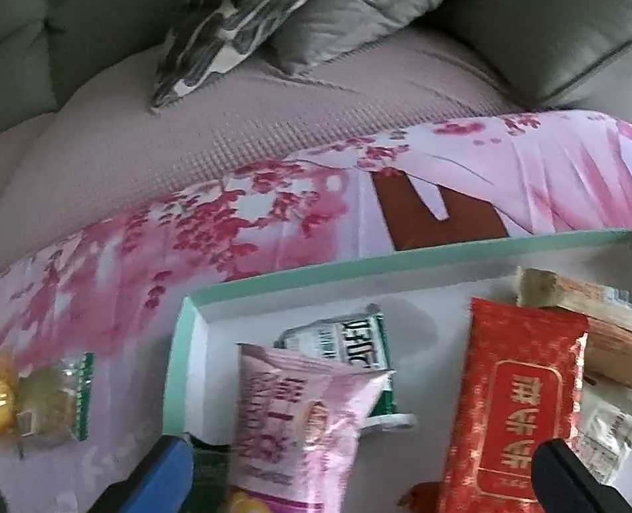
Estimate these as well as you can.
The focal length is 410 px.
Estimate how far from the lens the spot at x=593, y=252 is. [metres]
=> around 0.219 m
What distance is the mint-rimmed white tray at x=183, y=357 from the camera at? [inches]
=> around 8.5 in
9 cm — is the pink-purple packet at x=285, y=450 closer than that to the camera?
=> no
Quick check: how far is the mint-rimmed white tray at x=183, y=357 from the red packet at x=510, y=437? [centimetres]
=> around 17.2 cm
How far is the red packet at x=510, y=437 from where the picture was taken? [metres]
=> around 0.138 m
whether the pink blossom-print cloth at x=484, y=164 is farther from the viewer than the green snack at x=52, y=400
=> yes
